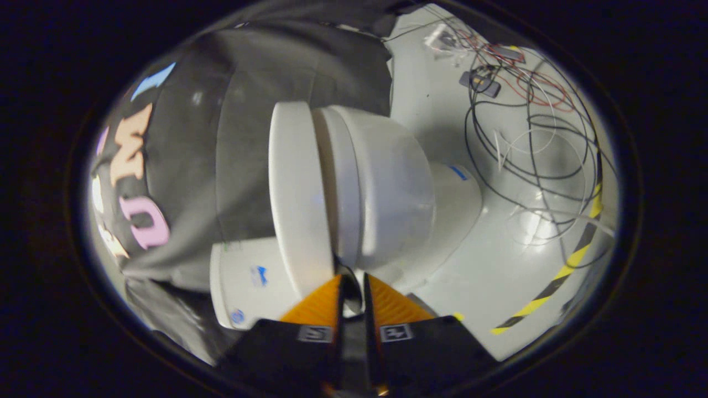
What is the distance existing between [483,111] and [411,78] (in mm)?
333

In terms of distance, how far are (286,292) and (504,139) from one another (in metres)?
0.677

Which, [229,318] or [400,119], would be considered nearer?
[229,318]

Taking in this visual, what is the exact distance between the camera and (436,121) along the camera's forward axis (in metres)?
0.439

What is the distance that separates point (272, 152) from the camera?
0.386ft

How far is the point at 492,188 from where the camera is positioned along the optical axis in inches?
12.84

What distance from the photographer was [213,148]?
0.450m

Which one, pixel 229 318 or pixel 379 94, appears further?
pixel 379 94

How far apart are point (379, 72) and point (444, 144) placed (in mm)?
490

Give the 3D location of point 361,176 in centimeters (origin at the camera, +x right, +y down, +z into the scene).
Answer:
(0.2, -2.8, 14.3)

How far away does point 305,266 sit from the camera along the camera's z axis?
13.3 cm

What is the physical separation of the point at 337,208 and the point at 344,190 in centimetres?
1.7

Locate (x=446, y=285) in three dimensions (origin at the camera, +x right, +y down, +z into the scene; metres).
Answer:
(0.258, 0.268, 0.442)

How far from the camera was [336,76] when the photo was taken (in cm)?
51.2

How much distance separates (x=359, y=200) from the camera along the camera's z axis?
143mm

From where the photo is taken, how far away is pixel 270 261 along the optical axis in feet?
1.505

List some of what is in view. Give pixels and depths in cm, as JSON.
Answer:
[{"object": "bowl", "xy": [387, 188], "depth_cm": 14.6}, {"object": "floor", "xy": [498, 265], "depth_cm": 30.7}, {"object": "toilet lid", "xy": [298, 199], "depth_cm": 11.9}]

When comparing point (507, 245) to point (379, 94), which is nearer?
point (507, 245)
